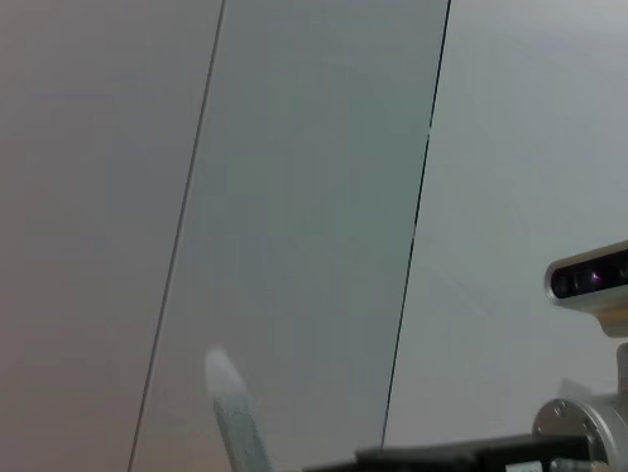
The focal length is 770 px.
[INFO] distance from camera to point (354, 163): 0.748 m.
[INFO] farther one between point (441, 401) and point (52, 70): Point (441, 401).
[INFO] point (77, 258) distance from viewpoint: 0.464 m.
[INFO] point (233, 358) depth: 0.604 m.
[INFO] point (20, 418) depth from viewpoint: 0.440 m.
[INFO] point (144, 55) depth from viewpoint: 0.497 m.
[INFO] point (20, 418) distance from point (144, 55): 0.231 m.
